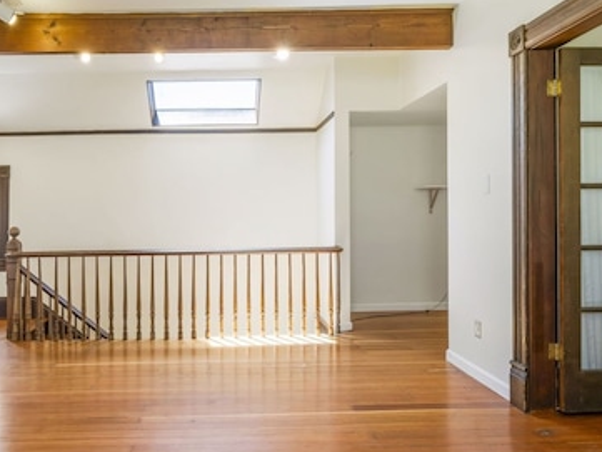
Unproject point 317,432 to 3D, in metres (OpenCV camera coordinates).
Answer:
(0.07, 1.06, 2.60)

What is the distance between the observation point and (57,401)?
112 inches

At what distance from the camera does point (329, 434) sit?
8.48ft

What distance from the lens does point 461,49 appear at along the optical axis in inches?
144

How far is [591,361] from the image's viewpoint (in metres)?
3.02

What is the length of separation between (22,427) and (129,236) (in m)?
3.61

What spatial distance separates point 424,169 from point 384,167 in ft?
1.51

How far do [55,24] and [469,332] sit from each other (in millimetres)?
3655

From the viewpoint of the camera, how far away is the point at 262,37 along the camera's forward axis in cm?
349

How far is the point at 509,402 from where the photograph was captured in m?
3.10

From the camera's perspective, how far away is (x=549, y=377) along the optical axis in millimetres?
2992

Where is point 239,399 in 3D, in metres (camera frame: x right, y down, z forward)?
(-0.40, 1.06, 3.02)

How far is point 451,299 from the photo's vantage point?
391 centimetres

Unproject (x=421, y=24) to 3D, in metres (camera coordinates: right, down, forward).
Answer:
(0.83, -1.46, 3.68)

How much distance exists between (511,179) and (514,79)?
1.86ft

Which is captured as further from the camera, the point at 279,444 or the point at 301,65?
the point at 301,65

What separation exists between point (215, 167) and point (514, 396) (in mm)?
4042

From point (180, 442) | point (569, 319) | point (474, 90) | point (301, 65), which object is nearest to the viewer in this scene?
point (180, 442)

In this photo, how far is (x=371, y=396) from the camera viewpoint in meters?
3.18

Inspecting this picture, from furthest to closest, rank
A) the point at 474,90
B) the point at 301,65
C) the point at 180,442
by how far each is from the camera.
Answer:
the point at 301,65, the point at 474,90, the point at 180,442

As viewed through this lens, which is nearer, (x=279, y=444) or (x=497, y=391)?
(x=279, y=444)

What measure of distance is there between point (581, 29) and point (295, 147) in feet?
12.3

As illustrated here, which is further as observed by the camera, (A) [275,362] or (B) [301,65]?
(B) [301,65]
